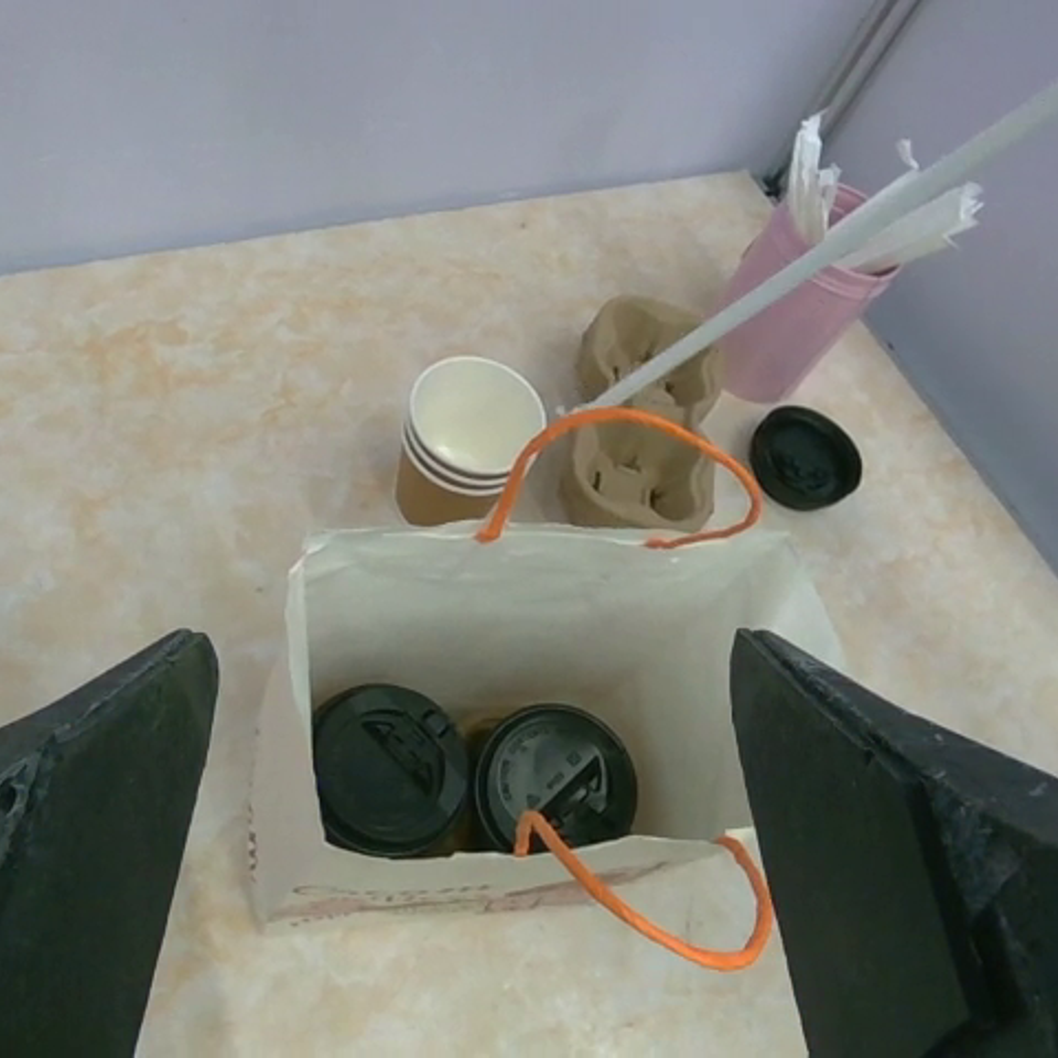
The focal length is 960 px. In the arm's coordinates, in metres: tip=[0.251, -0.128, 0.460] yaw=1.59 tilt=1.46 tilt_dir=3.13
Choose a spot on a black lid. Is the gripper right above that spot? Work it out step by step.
Black lid: at (554, 770)
Going straight down, the gripper lands at: (274, 1008)
Gap right in the image: about 0.126 m
Gap up in the image: about 0.105 m
Image right, in the arm's axes = (cos(yaw), sin(yaw)) = (cos(1.59), sin(1.59)) = (-0.019, 1.000)
Image up, in the arm's axes = (-sin(yaw), cos(yaw)) = (-1.000, -0.019)
Move = gap right * image right + gap up * image up = 0.126 * (-0.019, 1.000) + 0.105 * (-1.000, -0.019) = (-0.107, 0.124) m
Goal = tip + move = (0.251, -0.128) + (-0.107, 0.124) = (0.144, -0.004) m
Distance to move = sqrt((-0.107)^2 + 0.124^2) = 0.164 m
Lined up (within 0.02 m)? 0.164 >= 0.02, so no
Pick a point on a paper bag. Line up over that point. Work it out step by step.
Paper bag: at (587, 618)
Going straight down, the gripper lands at: (274, 1008)
Gap right in the image: about 0.122 m
Gap up in the image: about 0.157 m
Image right, in the arm's axes = (cos(yaw), sin(yaw)) = (cos(1.59), sin(1.59)) = (-0.019, 1.000)
Image up, in the arm's axes = (-sin(yaw), cos(yaw)) = (-1.000, -0.019)
Move = gap right * image right + gap up * image up = 0.122 * (-0.019, 1.000) + 0.157 * (-1.000, -0.019) = (-0.159, 0.119) m
Goal = tip + move = (0.251, -0.128) + (-0.159, 0.119) = (0.092, -0.009) m
Distance to move = sqrt((-0.159)^2 + 0.119^2) = 0.199 m
Lined up before moving (within 0.02 m)? 0.199 >= 0.02, so no
